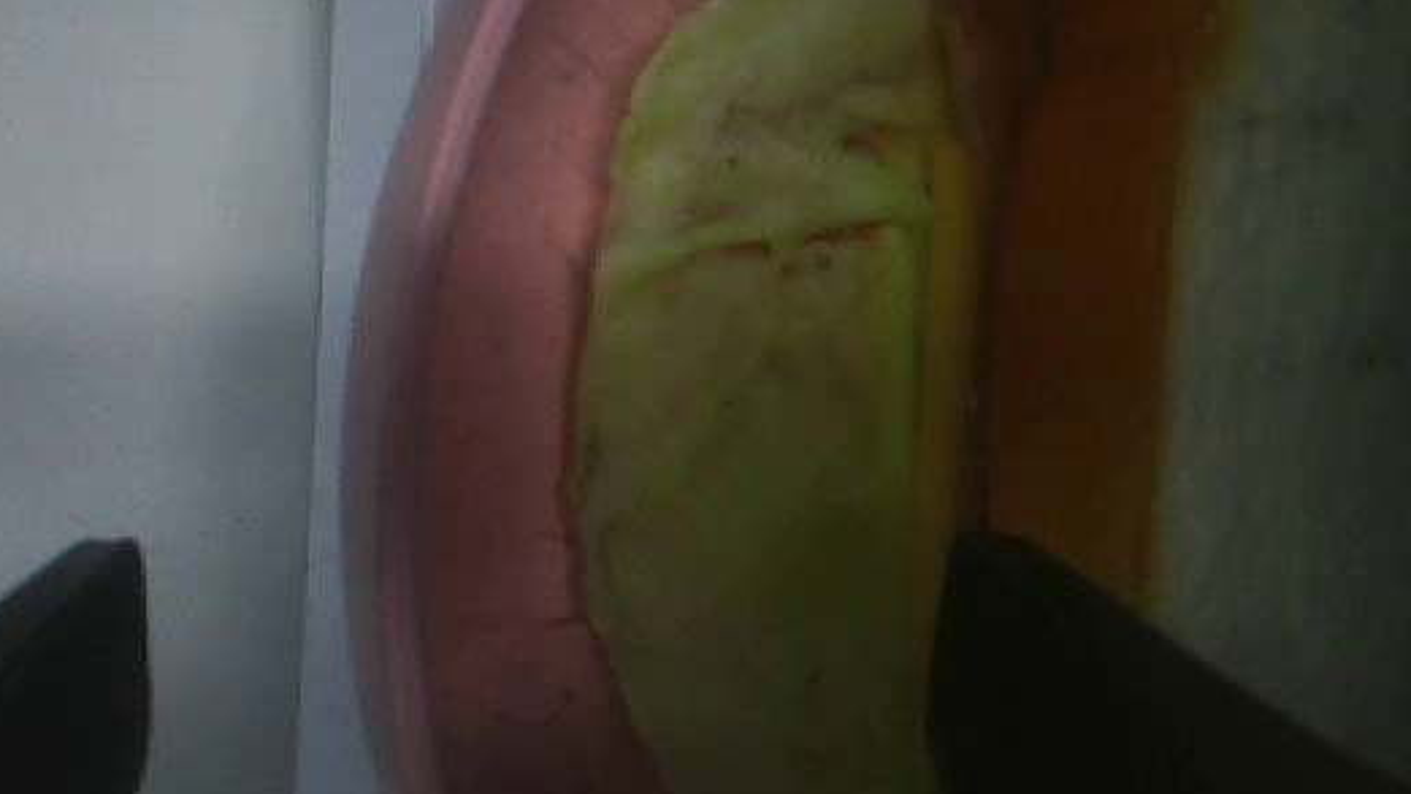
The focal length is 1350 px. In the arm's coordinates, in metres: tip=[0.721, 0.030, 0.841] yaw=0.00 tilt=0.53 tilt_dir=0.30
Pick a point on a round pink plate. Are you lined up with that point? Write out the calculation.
Round pink plate: at (494, 583)
Spot straight below the gripper: (222, 377)
Gap right in the image ≈ 0.011 m
Gap up in the image ≈ -0.009 m
Image right, in the arm's axes = (cos(yaw), sin(yaw)) = (cos(0.00), sin(0.00)) = (1.000, 0.000)
Image up, in the arm's axes = (-sin(yaw), cos(yaw)) = (0.000, 1.000)
Move = gap right × image right + gap up × image up = 0.011 × (1.000, 0.000) + (-0.009) × (0.000, 1.000) = (0.011, -0.009) m
Target = tip + move = (0.721, 0.030) + (0.011, -0.009) = (0.732, 0.021) m
Distance to move = √(0.011² + (-0.009)²) = 0.014 m
Lined up (within 0.02 m)? 0.014 < 0.02, so yes
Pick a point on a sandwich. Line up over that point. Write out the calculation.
Sandwich: at (816, 340)
Spot straight below the gripper: (222, 377)
Gap right in the image ≈ 0.052 m
Gap up in the image ≈ 0.015 m
Image right, in the arm's axes = (cos(yaw), sin(yaw)) = (cos(0.00), sin(0.00)) = (1.000, 0.000)
Image up, in the arm's axes = (-sin(yaw), cos(yaw)) = (0.000, 1.000)
Move = gap right × image right + gap up × image up = 0.052 × (1.000, 0.000) + 0.015 × (0.000, 1.000) = (0.052, 0.015) m
Target = tip + move = (0.721, 0.030) + (0.052, 0.015) = (0.773, 0.045) m
Distance to move = √(0.052² + 0.015²) = 0.054 m
Lined up already (within 0.02 m)? 0.054 ≥ 0.02, so no
